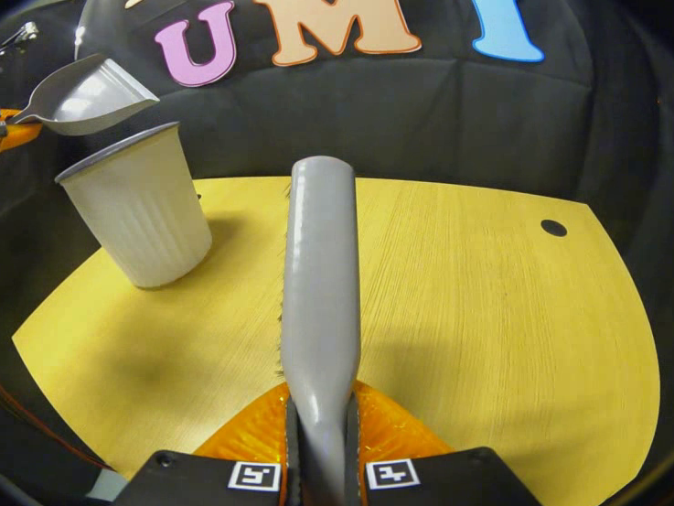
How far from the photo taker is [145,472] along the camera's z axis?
47mm

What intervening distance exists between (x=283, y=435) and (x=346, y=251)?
0.089 m

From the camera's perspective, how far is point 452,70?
40.1 cm

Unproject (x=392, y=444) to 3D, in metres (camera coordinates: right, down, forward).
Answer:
(0.021, 0.072, 0.081)

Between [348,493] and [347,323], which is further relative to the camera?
[347,323]

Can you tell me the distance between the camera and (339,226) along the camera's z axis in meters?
0.138

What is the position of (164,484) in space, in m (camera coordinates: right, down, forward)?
(-0.044, 0.067, 0.045)

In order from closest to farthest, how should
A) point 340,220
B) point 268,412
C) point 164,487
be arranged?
point 164,487 < point 268,412 < point 340,220

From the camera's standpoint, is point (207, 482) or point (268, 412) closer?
point (207, 482)

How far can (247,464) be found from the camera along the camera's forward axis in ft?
0.200

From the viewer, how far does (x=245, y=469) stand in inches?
2.29

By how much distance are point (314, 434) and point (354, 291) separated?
6.8 cm

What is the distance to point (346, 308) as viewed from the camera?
12.1 cm

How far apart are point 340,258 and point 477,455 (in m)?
0.102

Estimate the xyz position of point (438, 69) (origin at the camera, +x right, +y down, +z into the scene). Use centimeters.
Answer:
(17.9, -36.2, 40.7)

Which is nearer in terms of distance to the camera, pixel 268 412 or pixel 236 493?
pixel 236 493

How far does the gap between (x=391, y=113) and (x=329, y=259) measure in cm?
48.1

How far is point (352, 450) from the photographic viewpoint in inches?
3.07

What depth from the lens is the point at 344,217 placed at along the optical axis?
5.55 inches

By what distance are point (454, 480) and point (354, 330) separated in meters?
0.077

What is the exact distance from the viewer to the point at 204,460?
0.059 meters

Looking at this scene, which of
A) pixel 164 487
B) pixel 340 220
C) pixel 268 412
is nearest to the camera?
pixel 164 487

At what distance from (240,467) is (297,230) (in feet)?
0.357
